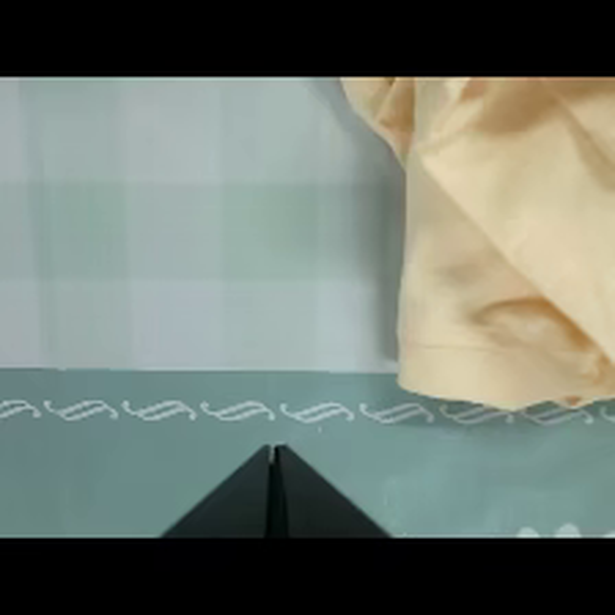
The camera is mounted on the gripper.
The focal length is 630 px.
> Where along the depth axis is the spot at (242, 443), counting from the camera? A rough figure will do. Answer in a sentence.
Along the camera's viewing axis, the spot at (242, 443) is 29cm out.
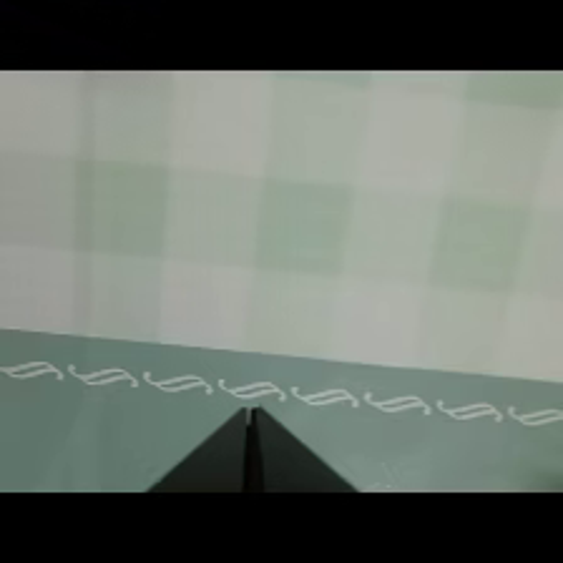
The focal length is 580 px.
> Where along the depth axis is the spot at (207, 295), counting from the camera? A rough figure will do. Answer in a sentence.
Along the camera's viewing axis, the spot at (207, 295) is 27cm out.
